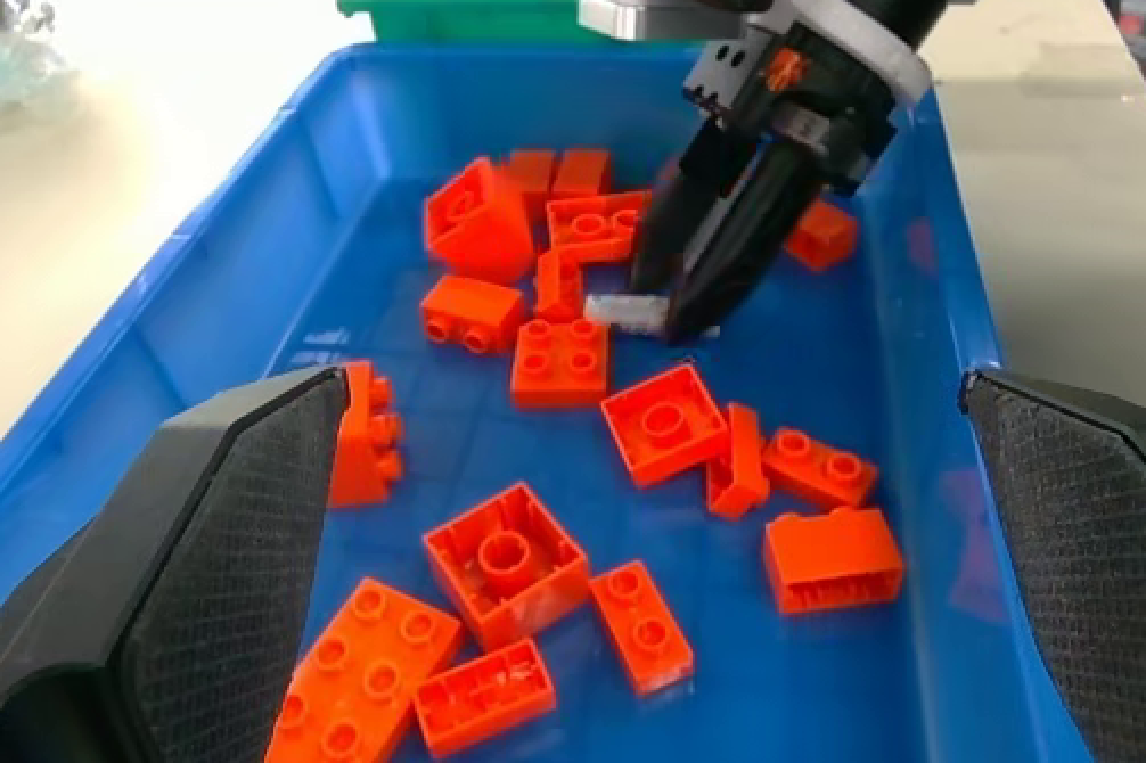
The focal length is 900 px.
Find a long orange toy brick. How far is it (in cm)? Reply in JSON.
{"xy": [657, 657], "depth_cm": 20.8}
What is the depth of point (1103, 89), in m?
0.423
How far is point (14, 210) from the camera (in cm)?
41.2
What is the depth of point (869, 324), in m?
0.294
